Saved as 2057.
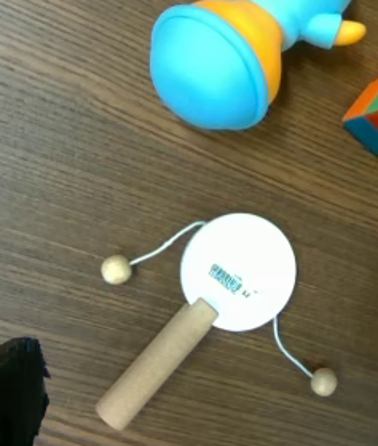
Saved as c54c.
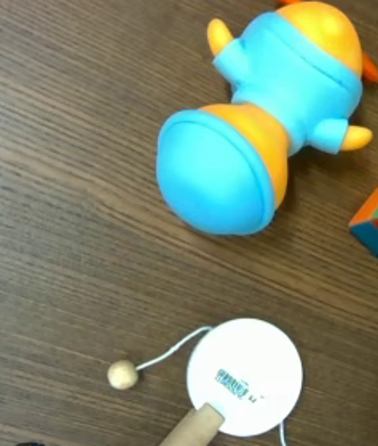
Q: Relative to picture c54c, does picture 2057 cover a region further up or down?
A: Down.
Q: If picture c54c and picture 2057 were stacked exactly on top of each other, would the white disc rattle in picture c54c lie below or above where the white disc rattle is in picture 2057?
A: Below.
